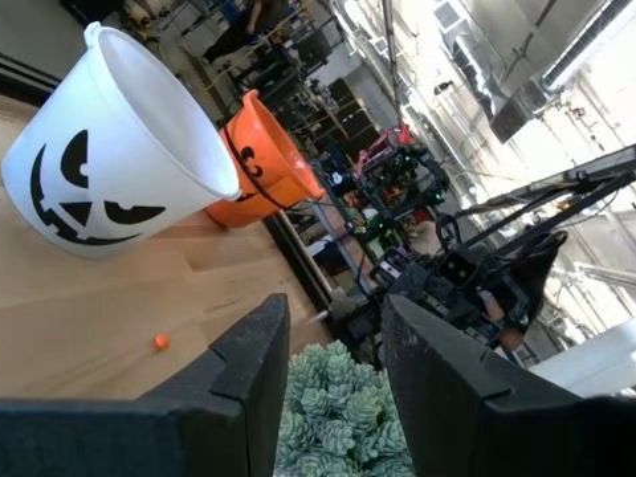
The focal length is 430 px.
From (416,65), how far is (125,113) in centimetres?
579.7

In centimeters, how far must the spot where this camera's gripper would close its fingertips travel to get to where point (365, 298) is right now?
72.8

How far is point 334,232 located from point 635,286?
4.498 metres

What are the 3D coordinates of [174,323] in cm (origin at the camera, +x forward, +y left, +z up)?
(37.2, 12.7, -7.5)

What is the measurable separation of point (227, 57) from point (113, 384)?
5.743m

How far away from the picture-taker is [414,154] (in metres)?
2.069

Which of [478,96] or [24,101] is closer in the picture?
[24,101]

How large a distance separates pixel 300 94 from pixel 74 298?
551.9 cm

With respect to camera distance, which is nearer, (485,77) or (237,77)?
(485,77)

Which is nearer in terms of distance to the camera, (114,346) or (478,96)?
(114,346)

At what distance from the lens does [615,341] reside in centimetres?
403.0

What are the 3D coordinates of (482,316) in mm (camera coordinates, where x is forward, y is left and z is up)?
(573, -217, -102)

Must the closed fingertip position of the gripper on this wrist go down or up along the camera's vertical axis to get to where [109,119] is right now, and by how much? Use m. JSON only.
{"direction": "up", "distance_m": 0.092}

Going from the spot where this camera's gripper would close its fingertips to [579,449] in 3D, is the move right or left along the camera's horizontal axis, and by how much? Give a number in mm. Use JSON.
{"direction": "right", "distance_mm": 21}

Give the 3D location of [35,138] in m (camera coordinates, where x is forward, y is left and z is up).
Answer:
(0.275, 0.188, 0.066)

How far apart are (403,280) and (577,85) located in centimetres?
401.8

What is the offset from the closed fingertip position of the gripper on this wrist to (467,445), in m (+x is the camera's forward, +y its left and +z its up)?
(-0.044, -0.017, -0.012)

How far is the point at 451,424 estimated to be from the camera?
0.070 metres

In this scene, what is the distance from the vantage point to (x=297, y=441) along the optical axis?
29.2cm

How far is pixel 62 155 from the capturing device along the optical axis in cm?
26.8

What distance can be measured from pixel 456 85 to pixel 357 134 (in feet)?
4.484

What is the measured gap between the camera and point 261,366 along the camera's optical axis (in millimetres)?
67

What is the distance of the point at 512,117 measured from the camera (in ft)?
15.142

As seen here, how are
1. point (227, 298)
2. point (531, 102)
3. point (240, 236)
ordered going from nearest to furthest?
point (227, 298), point (240, 236), point (531, 102)

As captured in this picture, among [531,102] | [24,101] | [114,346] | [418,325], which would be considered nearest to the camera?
[418,325]

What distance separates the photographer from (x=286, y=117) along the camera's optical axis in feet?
18.137

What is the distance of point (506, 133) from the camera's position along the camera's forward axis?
193.07 inches
